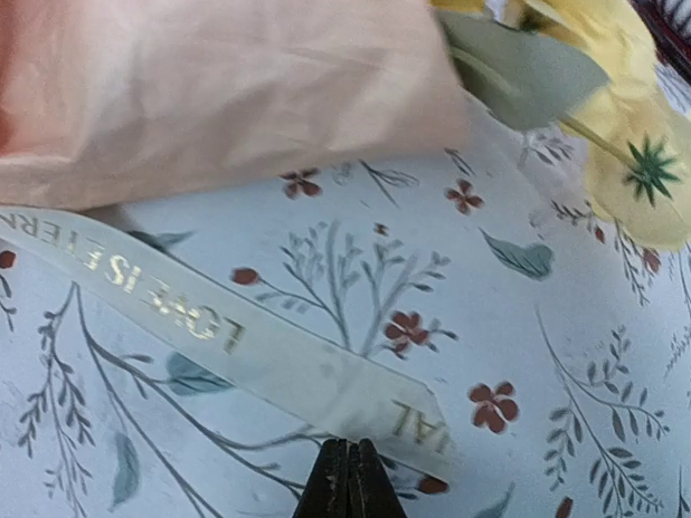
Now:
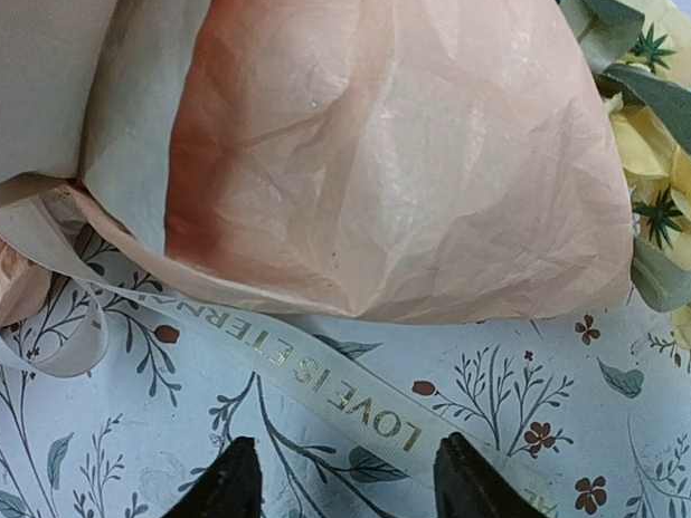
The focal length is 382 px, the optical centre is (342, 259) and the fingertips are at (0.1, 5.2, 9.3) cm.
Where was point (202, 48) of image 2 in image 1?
out of view
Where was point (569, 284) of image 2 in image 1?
[362, 93]
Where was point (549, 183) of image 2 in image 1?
out of view
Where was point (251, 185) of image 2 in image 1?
[19, 71]
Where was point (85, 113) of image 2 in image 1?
out of view
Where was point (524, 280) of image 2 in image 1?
[277, 87]
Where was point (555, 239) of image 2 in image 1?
[305, 23]
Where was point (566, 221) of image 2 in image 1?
[316, 2]
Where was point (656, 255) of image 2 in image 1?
[479, 28]
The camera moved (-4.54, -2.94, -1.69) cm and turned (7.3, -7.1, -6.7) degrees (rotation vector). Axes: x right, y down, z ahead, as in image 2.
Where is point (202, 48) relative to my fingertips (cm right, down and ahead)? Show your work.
Match in image 1: out of view, so can't triangulate
Depth: about 8.8 cm
Right of the camera: about -3.8 cm
Down from the camera: about -5.8 cm
From the fingertips = (right, down, depth) - fingertips = (-3.8, -5.8, 8.8) - (0.1, 5.2, 9.3) = (-3.9, -11.0, -0.5) cm
Would closing now pinch that exact spot? no
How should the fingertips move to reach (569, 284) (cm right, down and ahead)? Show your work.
Match in image 1: (362, 93)
Lens distortion: too large to triangulate
Depth: about 8.9 cm
Right of the camera: about 6.0 cm
Down from the camera: about 0.7 cm
From the fingertips = (right, down, depth) - fingertips = (6.0, 0.7, 8.9) - (0.1, 5.2, 9.3) = (5.9, -4.5, -0.4) cm
Would closing now pinch that exact spot? no
